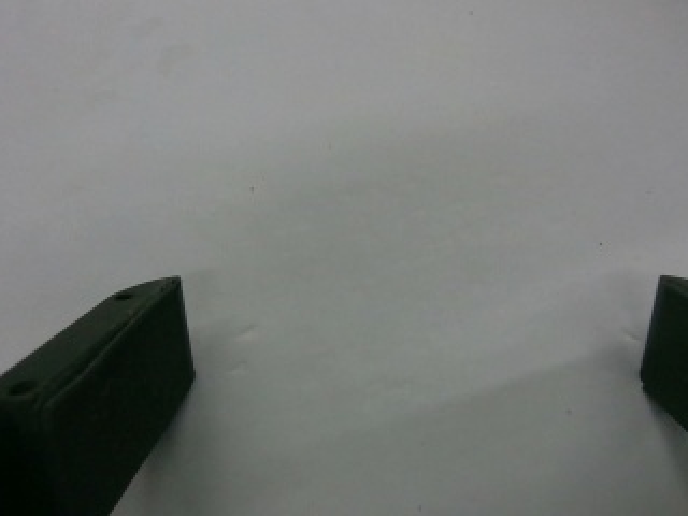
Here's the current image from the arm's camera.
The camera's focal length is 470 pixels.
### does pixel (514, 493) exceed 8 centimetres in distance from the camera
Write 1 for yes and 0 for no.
1

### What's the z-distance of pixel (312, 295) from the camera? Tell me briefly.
The camera sees pixel (312, 295) at a depth of 13.5 centimetres.

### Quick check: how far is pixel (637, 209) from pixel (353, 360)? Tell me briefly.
The real-world distance between pixel (637, 209) and pixel (353, 360) is approximately 10.1 centimetres.

